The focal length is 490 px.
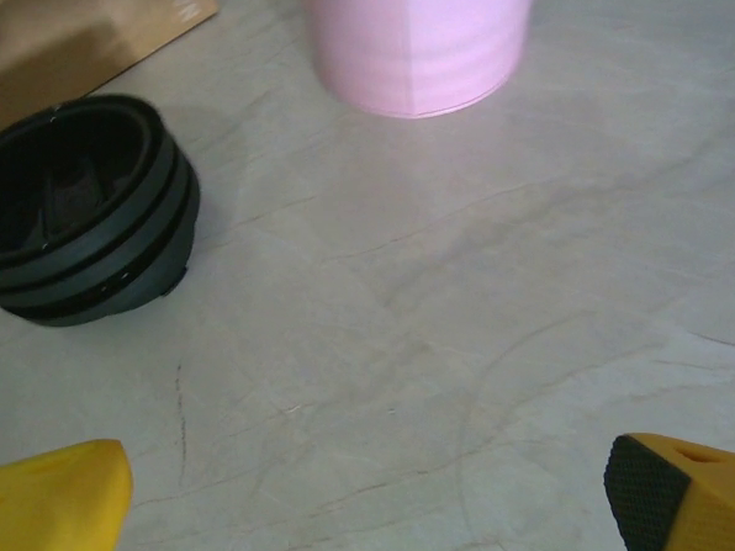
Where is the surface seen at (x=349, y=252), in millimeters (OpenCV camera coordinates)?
(-7, -9, 195)

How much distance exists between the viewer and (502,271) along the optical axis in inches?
7.22

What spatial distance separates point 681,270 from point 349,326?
122 millimetres

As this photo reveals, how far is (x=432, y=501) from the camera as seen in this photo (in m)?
0.15

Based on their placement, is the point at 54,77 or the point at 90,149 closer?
the point at 90,149

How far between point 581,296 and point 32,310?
19.4cm

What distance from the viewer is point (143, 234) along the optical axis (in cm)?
16.1

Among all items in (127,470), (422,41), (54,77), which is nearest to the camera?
(127,470)

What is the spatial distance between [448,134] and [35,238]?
173 mm

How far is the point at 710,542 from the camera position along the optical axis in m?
0.07

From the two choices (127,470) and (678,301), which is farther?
(678,301)

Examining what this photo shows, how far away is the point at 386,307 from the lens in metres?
0.18

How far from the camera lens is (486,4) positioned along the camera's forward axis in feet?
0.59

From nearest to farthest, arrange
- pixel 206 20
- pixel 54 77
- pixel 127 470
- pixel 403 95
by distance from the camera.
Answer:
pixel 127 470
pixel 403 95
pixel 54 77
pixel 206 20

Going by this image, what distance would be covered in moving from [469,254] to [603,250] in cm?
5.0

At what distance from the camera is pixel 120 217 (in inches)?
6.01

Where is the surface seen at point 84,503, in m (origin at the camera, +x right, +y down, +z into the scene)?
(-0.047, 0.038, 0.079)

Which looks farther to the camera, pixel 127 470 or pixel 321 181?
pixel 321 181

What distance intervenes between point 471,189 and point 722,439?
12.1 centimetres

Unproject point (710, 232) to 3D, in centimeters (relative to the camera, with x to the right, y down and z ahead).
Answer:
(12.8, -1.6, 18.1)

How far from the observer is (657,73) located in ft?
0.71

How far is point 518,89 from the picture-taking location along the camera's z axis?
0.22 m

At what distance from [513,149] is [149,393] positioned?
17.6 centimetres
